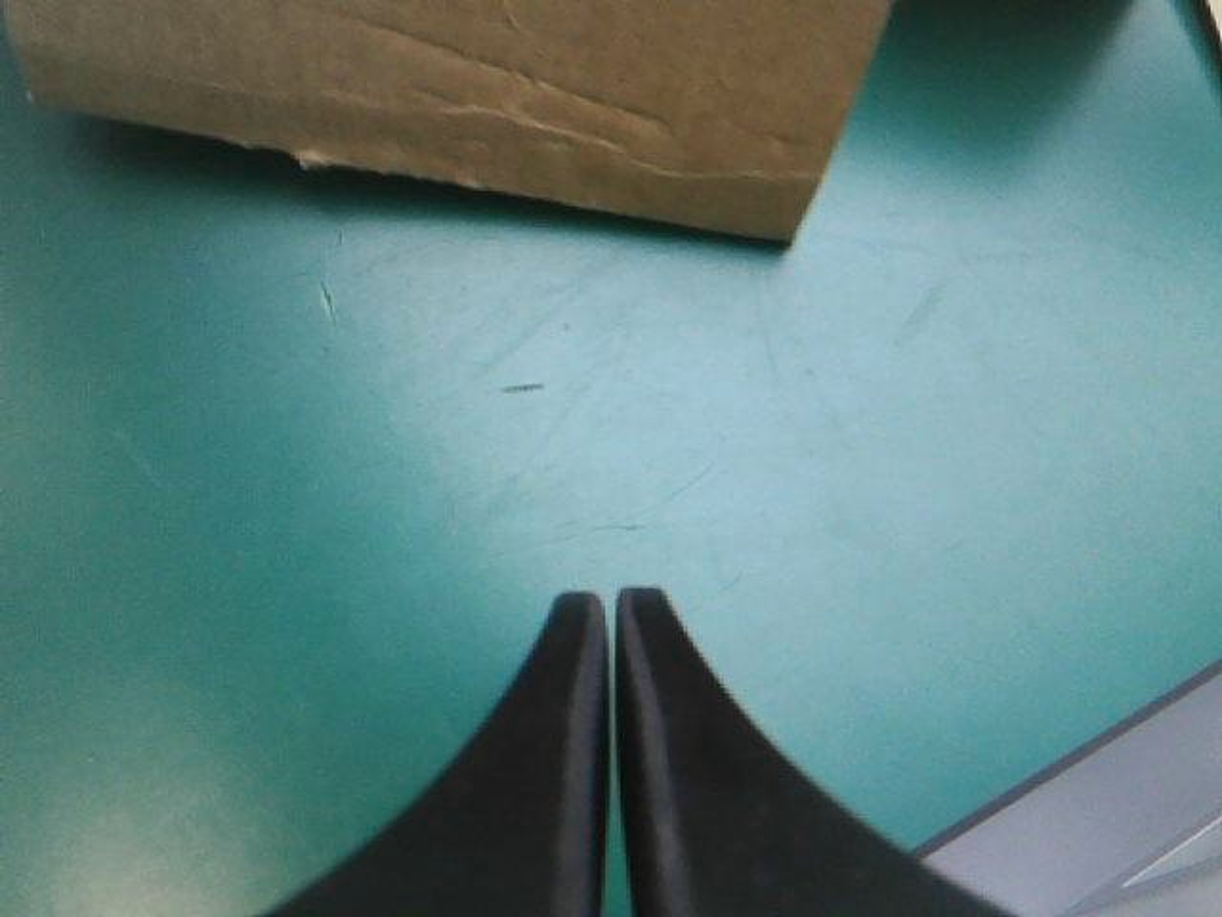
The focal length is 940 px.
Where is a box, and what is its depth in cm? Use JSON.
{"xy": [480, 86], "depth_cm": 19.8}
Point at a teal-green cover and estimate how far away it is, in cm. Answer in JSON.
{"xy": [384, 440], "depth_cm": 21.0}
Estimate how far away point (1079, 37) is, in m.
0.25
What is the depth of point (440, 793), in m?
0.07
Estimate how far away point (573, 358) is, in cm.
21.7
